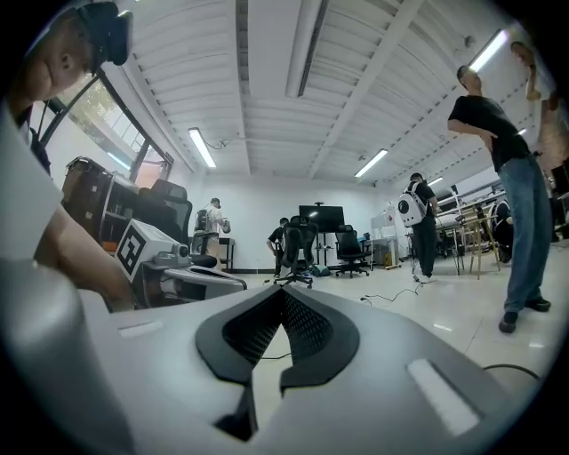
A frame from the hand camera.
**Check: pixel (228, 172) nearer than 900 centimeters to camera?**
Yes

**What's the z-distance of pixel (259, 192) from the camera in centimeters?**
374

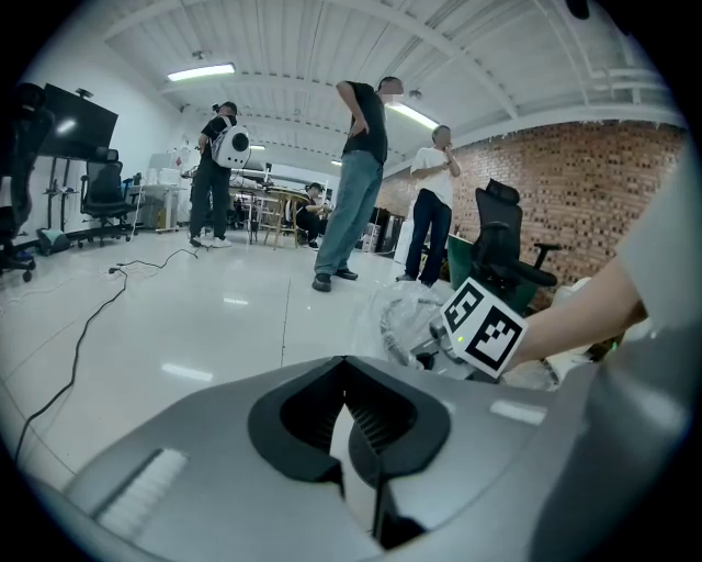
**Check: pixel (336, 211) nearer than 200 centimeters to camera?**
Yes

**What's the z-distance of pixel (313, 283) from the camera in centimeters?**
98

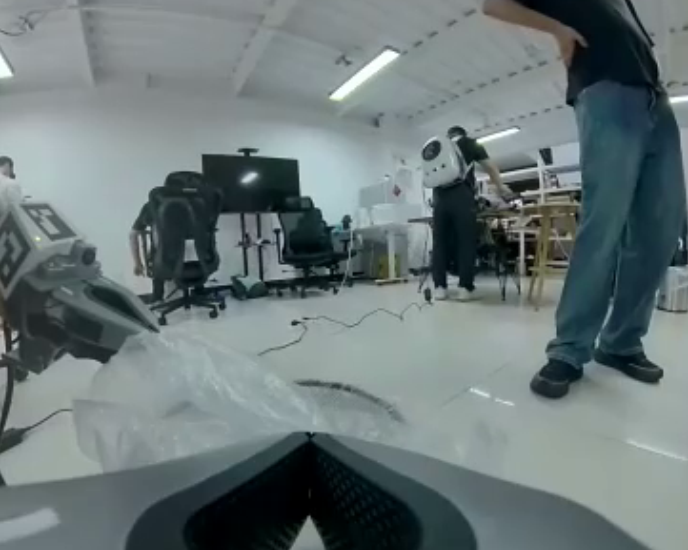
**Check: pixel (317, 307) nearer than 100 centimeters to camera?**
No

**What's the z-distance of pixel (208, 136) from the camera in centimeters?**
337

